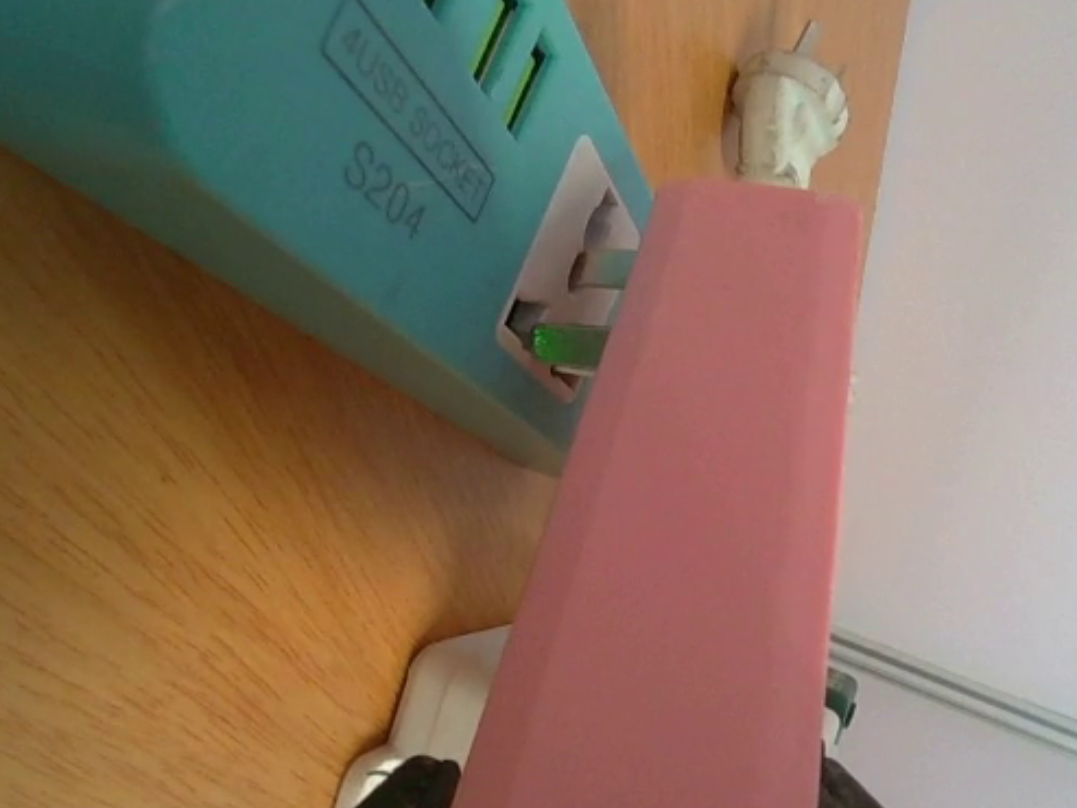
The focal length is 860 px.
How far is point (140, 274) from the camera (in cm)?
10.3
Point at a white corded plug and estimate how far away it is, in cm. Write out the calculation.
Position in the image: (789, 99)
Opposite edges: (735, 109), (846, 102)
Span in the image = √((846 - 735)² + (109 - 102)²) = 111 px
Actual span ≈ 3.2 cm
Depth = focal length × actual span / span in the image = 860 × 3.2 / 111 = 24.8 cm
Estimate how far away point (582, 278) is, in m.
0.137
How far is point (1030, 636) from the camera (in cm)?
79.9
